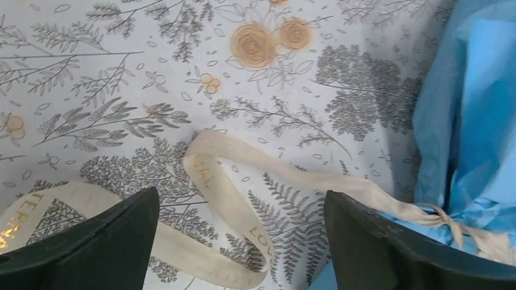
The crinkled blue paper at pixel (499, 116) stays put; if you carried the cream ribbon at pixel (180, 251) there, would you move it right or left across the image?
A: right B: left

A

Does pushing the gripper 4 cm ahead make its fingertips overshoot the crinkled blue paper at pixel (499, 116)?
A: Yes B: No

B

With the cream ribbon at pixel (180, 251) as the fixed target, is the crinkled blue paper at pixel (499, 116) moved down or up in the image?
A: down B: up

A

